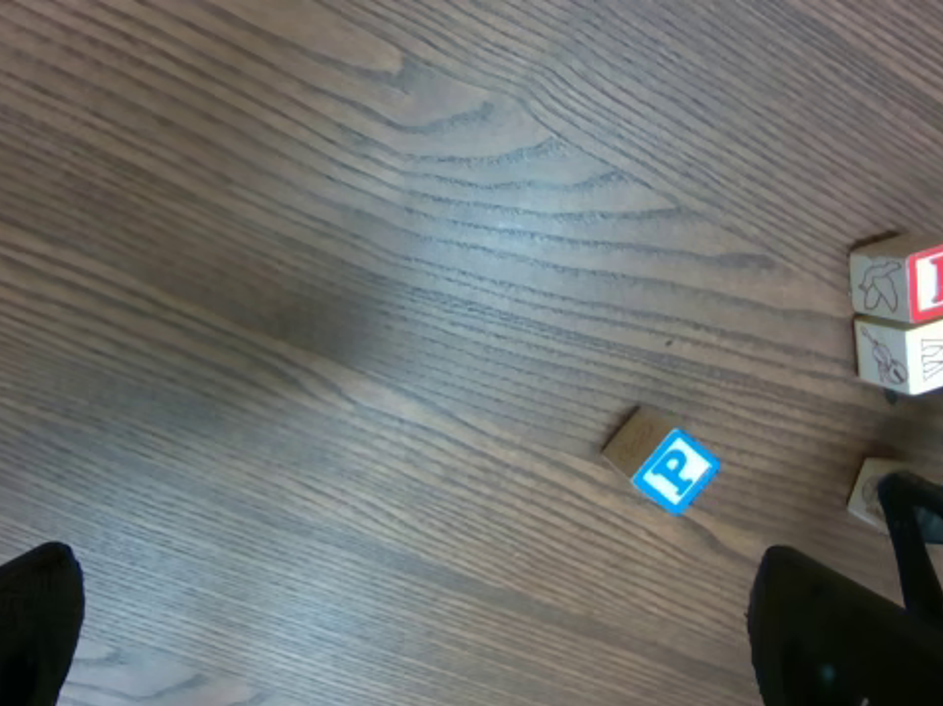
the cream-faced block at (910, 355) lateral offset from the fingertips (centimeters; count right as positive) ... 21.8
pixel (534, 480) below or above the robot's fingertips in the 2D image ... above
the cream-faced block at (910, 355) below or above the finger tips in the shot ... above
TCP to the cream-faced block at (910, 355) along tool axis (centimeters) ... 17.6
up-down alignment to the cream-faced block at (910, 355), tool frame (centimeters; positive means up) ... -4.8
